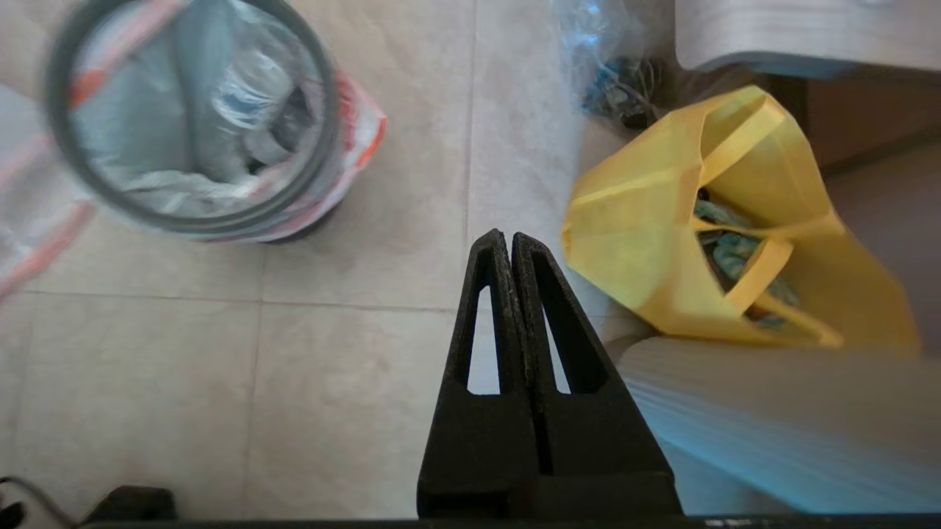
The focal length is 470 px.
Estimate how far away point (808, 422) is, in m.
0.34
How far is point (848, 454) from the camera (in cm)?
30.1
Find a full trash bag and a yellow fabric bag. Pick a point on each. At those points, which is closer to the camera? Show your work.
Full trash bag: pixel (147, 124), depth: about 47.9 cm
Yellow fabric bag: pixel (662, 243), depth: about 58.1 cm
Depths: 47.9 < 58.1
Closer: full trash bag
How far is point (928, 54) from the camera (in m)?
0.43
